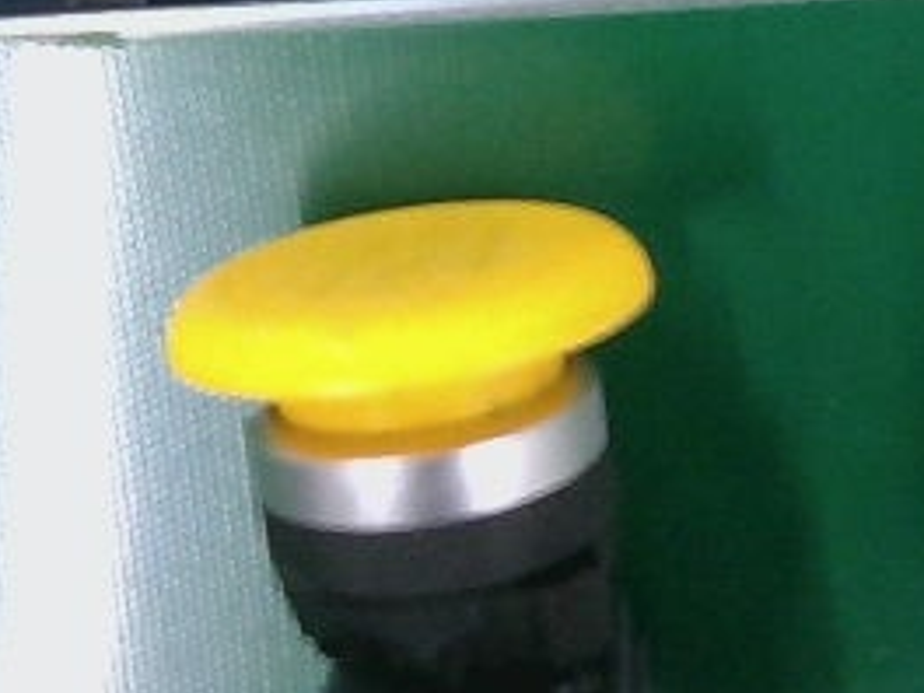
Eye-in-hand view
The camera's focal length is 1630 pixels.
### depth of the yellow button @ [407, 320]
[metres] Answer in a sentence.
The yellow button @ [407, 320] appears at a camera distance of 0.129 metres.

